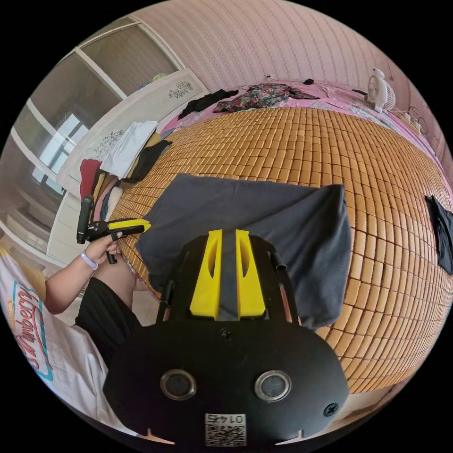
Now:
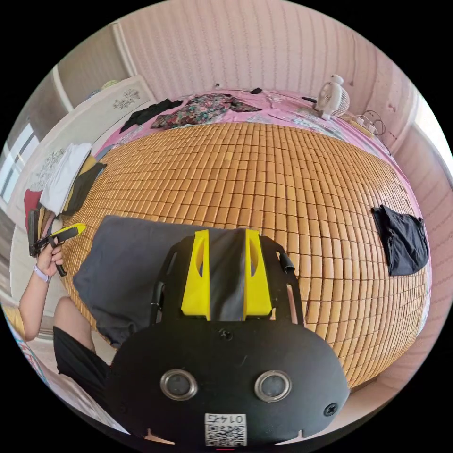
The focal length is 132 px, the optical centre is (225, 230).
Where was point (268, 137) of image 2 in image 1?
[333, 121]
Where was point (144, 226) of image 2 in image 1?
[225, 183]
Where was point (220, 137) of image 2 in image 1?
[288, 118]
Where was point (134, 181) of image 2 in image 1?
[208, 150]
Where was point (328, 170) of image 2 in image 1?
[388, 155]
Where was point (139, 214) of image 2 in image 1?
[217, 174]
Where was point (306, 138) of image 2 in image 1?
[366, 126]
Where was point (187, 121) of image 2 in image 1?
[251, 106]
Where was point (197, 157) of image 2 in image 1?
[271, 132]
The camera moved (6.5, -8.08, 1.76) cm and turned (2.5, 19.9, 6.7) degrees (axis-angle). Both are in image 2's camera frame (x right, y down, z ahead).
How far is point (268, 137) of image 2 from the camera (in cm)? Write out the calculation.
Same point in image 1: (333, 121)
Lens distortion: too large to triangulate
Depth ~ 34.8 cm
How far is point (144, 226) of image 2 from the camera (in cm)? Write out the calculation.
Same point in image 1: (225, 183)
Lens distortion: too large to triangulate
Depth ~ 26.4 cm
